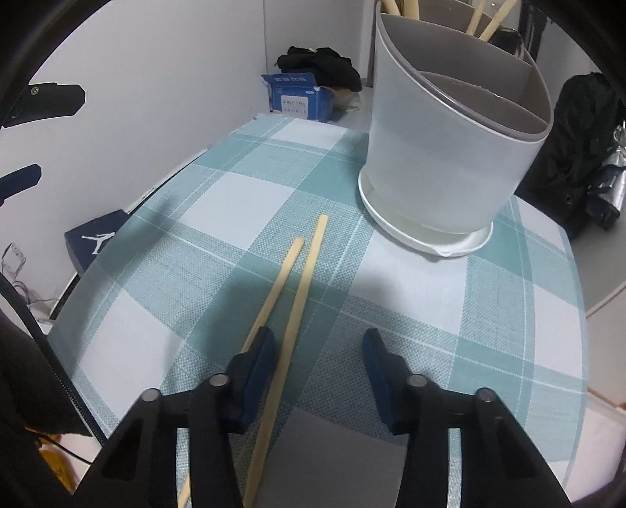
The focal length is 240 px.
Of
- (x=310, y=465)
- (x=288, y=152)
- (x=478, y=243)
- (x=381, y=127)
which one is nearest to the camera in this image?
(x=310, y=465)

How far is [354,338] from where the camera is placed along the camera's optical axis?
0.13 m

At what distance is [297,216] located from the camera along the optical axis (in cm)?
17.3

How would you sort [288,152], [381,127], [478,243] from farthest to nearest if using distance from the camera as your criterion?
1. [288,152]
2. [478,243]
3. [381,127]

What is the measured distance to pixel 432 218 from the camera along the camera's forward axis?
0.430ft

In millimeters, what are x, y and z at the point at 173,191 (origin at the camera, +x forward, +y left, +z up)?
(192, 140, 76)

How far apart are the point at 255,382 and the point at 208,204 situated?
0.508 ft

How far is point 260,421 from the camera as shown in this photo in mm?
100

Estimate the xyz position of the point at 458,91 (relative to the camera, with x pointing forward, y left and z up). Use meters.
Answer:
(0.077, -0.067, 0.087)

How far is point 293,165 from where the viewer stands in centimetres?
21.0

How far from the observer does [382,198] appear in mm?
150

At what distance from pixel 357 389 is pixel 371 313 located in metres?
0.04

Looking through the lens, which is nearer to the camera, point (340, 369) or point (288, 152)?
point (340, 369)

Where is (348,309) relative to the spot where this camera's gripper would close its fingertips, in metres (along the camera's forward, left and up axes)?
(0.006, -0.015, 0.015)

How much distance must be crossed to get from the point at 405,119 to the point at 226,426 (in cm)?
14.5

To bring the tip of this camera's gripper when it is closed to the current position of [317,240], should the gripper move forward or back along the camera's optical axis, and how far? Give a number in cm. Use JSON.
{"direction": "forward", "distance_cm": 3.2}

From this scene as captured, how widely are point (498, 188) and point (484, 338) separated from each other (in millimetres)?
92

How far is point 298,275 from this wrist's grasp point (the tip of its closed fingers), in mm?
41

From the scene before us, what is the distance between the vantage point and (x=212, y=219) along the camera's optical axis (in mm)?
171

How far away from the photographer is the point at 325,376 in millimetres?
115

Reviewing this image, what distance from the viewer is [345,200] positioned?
0.18 meters

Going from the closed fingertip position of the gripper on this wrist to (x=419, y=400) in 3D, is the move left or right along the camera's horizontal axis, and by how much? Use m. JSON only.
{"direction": "right", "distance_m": 0.031}

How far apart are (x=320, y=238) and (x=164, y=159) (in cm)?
92.5

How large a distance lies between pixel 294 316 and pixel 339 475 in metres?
0.09

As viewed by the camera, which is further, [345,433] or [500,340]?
[500,340]

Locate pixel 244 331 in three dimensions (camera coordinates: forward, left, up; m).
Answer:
(0.126, 0.042, -0.034)

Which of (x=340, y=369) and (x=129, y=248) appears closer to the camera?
(x=340, y=369)
